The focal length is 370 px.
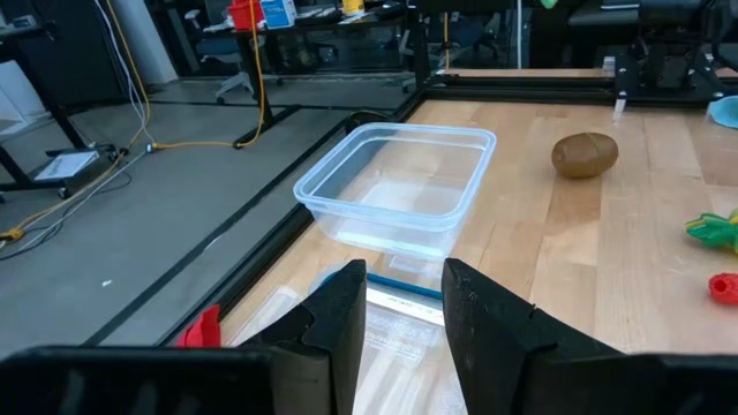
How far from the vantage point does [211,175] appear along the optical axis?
2417mm

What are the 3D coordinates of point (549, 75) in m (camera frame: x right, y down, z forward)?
(0.311, -0.239, 0.652)

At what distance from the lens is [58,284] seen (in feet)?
5.713

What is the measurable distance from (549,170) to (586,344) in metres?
0.425

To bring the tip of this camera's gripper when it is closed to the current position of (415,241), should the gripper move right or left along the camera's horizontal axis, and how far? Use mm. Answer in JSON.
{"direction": "right", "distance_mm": 29}

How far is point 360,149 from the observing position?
447mm

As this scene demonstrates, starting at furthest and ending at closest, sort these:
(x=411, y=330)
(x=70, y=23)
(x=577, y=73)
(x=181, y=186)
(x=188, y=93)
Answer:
(x=188, y=93) > (x=70, y=23) > (x=181, y=186) > (x=577, y=73) > (x=411, y=330)

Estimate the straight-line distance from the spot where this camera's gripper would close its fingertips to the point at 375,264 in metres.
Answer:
0.247

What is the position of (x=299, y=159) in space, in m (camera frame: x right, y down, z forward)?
(-0.469, -0.329, 2.391)

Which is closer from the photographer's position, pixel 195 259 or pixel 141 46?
pixel 195 259

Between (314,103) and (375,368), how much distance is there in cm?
319.0

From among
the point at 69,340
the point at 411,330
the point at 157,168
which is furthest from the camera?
the point at 157,168

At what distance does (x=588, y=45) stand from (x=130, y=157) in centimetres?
314.2

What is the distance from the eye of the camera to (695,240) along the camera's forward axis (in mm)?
321

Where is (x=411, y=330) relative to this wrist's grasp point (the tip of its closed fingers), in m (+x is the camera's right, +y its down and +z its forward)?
(0.019, 0.071, 0.171)

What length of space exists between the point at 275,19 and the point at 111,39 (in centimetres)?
251.3

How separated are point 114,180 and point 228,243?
56.24 inches

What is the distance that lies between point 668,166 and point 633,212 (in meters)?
0.105

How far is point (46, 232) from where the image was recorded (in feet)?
7.071

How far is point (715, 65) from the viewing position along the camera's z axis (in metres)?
0.551

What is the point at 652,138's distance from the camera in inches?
18.29

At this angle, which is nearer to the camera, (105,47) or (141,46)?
(105,47)

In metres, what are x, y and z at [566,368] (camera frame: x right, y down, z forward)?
(0.026, 0.021, 0.050)

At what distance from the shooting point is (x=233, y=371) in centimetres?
3.4

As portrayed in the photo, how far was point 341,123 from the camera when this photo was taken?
2.775 meters

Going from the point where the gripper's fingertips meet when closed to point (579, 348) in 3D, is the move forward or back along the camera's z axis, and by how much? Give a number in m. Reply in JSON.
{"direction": "back", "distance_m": 0.051}

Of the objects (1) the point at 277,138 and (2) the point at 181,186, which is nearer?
(2) the point at 181,186
